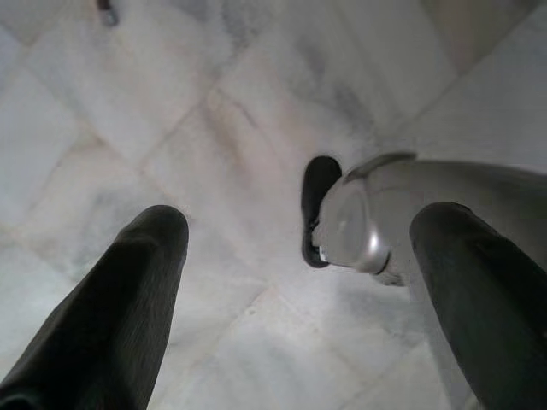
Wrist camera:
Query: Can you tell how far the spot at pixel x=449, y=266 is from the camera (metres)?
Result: 0.082m
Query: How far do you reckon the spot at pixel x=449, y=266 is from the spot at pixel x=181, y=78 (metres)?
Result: 0.588m
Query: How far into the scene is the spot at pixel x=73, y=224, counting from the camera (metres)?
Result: 0.614m
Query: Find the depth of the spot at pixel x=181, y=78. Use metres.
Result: 0.586m
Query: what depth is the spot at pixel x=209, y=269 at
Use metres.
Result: 0.622m
